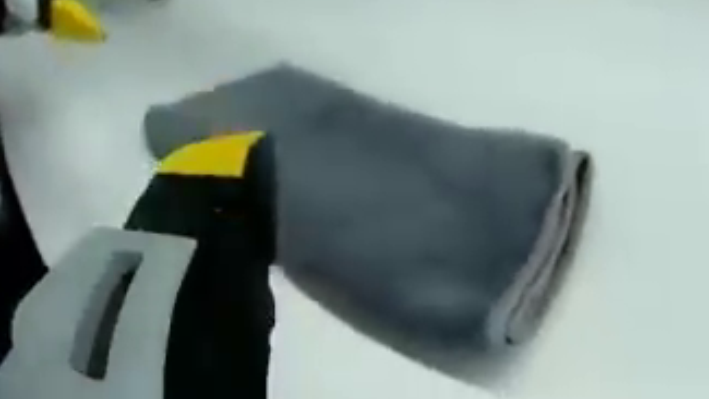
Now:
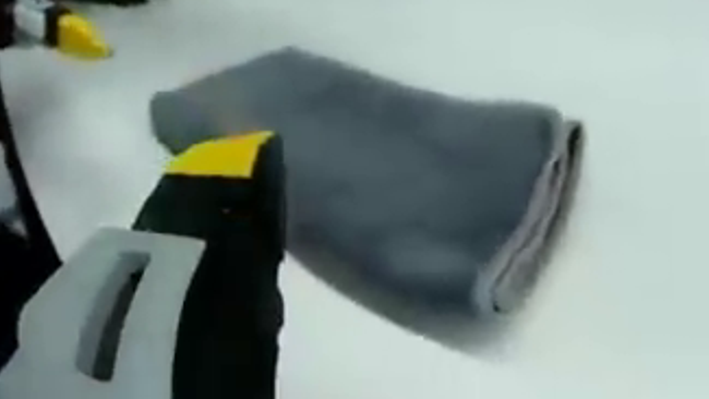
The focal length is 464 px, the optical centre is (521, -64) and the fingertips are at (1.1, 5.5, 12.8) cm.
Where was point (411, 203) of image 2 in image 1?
[415, 234]
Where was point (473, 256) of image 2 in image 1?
[485, 292]
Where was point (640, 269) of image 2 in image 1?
[649, 301]
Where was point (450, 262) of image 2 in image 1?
[460, 298]
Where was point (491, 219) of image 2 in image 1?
[500, 251]
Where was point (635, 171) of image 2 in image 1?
[642, 203]
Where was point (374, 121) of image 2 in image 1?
[375, 145]
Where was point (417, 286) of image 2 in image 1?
[427, 322]
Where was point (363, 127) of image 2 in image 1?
[364, 152]
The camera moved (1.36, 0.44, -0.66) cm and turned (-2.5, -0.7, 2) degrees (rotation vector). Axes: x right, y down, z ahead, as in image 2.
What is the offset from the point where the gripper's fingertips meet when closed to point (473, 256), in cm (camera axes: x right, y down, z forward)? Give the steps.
Match in image 1: (485, 292)
Lens distortion: too large to triangulate
Depth by eye ≈ 18.8 cm
Right of the camera ≈ -2.4 cm
Down from the camera ≈ 15.8 cm
From the fingertips = (right, down, depth) - fingertips = (-2.4, 15.8, 18.8) - (1.1, 5.5, 12.8) = (-3.5, 10.3, 6.0) cm
Would the fingertips close on that exact spot? no
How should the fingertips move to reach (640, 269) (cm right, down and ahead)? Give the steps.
Match in image 1: (649, 301)
Lens distortion: too large to triangulate
Depth by eye ≈ 20.7 cm
Right of the camera ≈ 6.7 cm
Down from the camera ≈ 18.9 cm
From the fingertips = (right, down, depth) - fingertips = (6.7, 18.9, 20.7) - (1.1, 5.5, 12.8) = (5.6, 13.4, 7.9) cm
Would the fingertips close on that exact spot? no
